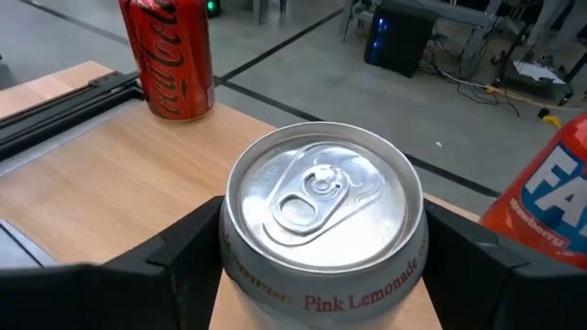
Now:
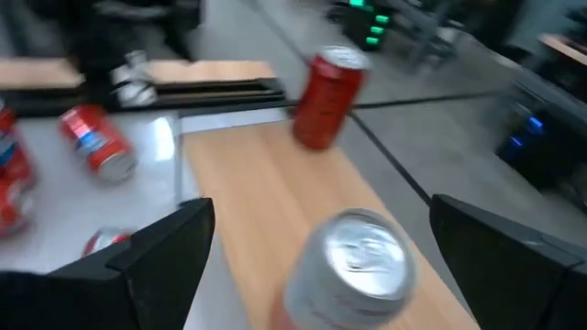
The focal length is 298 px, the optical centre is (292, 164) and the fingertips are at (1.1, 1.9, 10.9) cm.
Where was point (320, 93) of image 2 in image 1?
[152, 36]
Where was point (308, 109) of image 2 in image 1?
[152, 67]
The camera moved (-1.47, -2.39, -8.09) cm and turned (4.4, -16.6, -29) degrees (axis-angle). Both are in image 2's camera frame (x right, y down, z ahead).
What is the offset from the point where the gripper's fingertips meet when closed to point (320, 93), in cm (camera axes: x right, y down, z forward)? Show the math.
Match in image 1: (152, 36)
Lens distortion: small
Without the rotation = (152, 36) rotated by (-4.4, 16.6, 29) degrees = (312, 41)
Disparity in y = 41 - 93 = -52 px
Pixels from centre = 41 - 164 = -123 px
Depth = (focal length * move down - pixels from centre * move ahead) / disparity = (298 * (-2.39) - (-123) * (-8.09)) / (-52) = (-712.22 - 995.07) / (-52) = -1707.29 / (-52) = 32.8 cm
Right of the camera ≈ 3.1 cm
Down from the camera ≈ -8.0 cm
From the fingertips = (right, down, depth) - fingertips = (3.1, -8.0, 32.8) - (1.1, 1.9, 10.9) = (2.0, -9.9, 21.9) cm
Would closing now pinch that exact spot? no
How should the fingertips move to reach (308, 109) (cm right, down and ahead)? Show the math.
Match in image 1: (152, 67)
Lens distortion: small
Without the rotation = (152, 67) rotated by (-4.4, 16.6, 29) degrees = (298, 66)
Disparity in y = 66 - 109 = -43 px
Pixels from centre = 66 - 164 = -98 px
Depth = (focal length * move down - pixels from centre * move ahead) / disparity = (298 * (-2.39) - (-98) * (-8.09)) / (-43) = (-712.22 - 792.82) / (-43) = -1505.04 / (-43) = 35.0 cm
Right of the camera = (x - centre x) * depth / focal length = (308 - 292) * 35.0 / 298 = 1.9 cm
Down from the camera = (y - centre y) * depth / focal length = (109 - 164) * 35.0 / 298 = -6.5 cm
From the fingertips = (right, down, depth) - fingertips = (1.9, -6.5, 35.0) - (1.1, 1.9, 10.9) = (0.8, -8.4, 24.1) cm
Would closing now pinch that exact spot? no
